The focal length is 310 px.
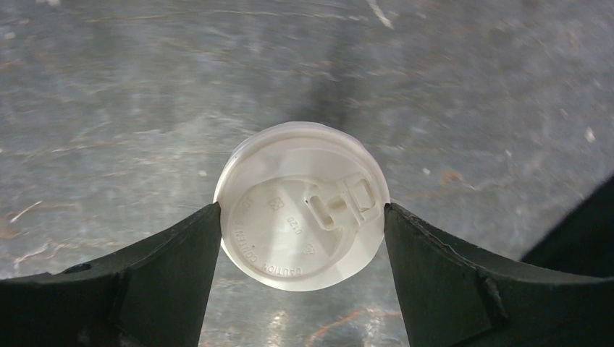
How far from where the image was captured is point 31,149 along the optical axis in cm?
24.9

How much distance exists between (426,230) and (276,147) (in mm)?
69

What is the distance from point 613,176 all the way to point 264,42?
327 millimetres

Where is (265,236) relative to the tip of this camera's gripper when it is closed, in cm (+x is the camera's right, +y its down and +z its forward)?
(-1.8, 1.3, 0.2)

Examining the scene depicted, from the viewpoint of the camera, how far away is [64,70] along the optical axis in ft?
0.76

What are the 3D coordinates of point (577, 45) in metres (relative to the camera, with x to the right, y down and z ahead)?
(0.214, -0.102, 0.244)

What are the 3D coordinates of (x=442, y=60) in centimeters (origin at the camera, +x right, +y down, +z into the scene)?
(10.6, -8.9, 24.3)

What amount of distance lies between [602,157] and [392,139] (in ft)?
0.63

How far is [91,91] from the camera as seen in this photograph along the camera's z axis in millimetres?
238

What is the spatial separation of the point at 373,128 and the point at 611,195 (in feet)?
0.75

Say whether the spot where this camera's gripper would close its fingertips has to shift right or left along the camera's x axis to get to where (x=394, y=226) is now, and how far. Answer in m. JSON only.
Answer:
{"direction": "right", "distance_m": 0.038}

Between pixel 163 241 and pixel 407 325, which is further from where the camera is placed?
pixel 407 325

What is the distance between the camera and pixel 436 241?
0.10 metres

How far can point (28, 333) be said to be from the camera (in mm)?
49

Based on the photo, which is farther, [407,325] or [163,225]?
[163,225]

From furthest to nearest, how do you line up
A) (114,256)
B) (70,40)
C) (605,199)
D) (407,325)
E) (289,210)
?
1. (605,199)
2. (70,40)
3. (289,210)
4. (407,325)
5. (114,256)

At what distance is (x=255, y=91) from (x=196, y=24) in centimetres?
6.3

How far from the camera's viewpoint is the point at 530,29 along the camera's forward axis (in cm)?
23.9

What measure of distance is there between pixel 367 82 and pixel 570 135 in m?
0.18

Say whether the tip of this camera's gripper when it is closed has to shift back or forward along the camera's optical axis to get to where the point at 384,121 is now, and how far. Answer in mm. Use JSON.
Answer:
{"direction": "forward", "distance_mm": 106}

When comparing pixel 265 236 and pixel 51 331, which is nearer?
pixel 51 331

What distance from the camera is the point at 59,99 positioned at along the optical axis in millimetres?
238

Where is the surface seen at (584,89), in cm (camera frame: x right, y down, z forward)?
(22.9, -7.0, 25.5)

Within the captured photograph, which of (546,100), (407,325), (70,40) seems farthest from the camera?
(546,100)

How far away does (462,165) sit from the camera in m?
0.27

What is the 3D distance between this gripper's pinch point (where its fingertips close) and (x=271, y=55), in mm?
140

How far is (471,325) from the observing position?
70 millimetres
